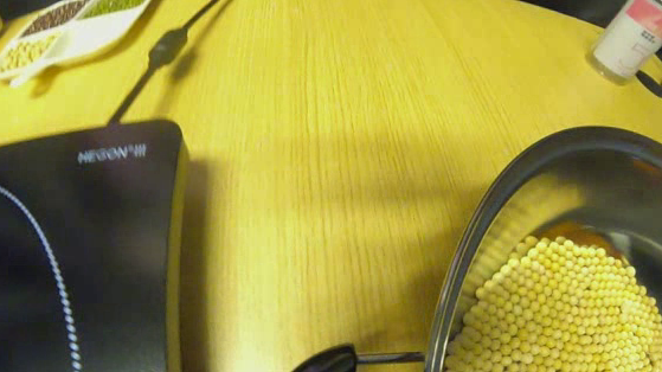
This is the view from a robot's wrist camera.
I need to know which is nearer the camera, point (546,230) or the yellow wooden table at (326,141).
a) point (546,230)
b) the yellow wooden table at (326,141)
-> a
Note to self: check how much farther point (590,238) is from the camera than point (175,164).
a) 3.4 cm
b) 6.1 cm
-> a
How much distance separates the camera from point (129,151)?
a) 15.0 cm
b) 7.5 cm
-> a
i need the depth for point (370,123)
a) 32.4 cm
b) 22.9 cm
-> b
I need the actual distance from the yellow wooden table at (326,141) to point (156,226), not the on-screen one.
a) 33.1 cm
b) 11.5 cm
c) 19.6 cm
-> b
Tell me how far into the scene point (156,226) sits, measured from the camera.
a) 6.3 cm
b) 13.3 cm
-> b
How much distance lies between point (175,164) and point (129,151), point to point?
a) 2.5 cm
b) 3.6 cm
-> a
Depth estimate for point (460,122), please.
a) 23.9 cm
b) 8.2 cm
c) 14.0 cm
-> a
